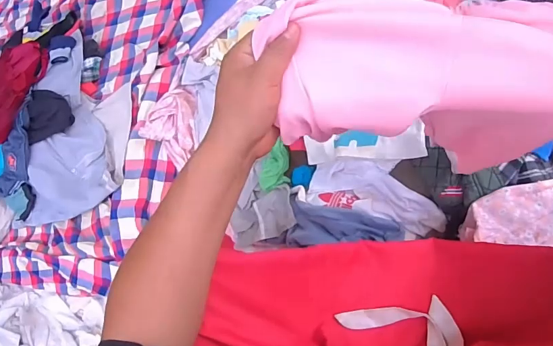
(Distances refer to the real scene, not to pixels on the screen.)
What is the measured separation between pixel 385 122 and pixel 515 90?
119 millimetres

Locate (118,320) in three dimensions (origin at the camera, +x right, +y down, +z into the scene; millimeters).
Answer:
(-158, 136, 364)

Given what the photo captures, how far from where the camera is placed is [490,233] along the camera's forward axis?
0.59 m

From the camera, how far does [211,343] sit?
43.3 centimetres

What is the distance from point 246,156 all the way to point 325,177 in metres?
0.46

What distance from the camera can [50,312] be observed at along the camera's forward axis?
1108 millimetres

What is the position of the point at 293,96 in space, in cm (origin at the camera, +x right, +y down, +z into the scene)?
(1.4, -6.8, 36.4)

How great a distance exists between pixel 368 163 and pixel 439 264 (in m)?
0.28

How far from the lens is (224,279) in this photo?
487 millimetres

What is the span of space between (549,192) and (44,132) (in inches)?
50.67

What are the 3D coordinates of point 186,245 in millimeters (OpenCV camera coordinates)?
(-82, 64, 365)

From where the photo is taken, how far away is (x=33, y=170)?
3.819ft

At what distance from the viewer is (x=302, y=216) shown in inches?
31.92

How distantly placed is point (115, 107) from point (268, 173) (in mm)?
551

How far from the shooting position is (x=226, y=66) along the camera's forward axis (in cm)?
38.3

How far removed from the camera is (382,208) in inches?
30.14

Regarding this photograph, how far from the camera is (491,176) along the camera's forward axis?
0.64 m
